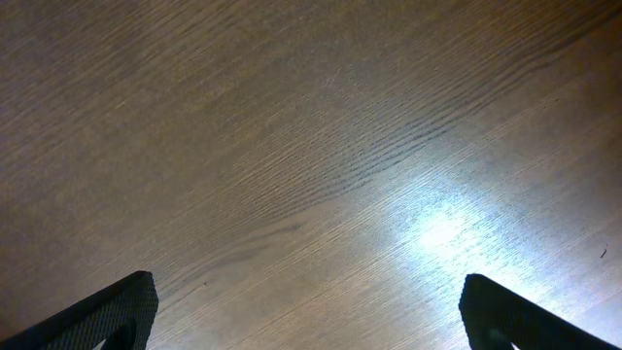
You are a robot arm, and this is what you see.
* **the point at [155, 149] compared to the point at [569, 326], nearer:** the point at [569, 326]
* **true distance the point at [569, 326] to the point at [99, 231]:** 31.3 centimeters
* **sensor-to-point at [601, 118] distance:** 30.3 centimeters
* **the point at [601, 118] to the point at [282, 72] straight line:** 31.0 centimeters
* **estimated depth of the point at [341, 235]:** 30.1 centimeters
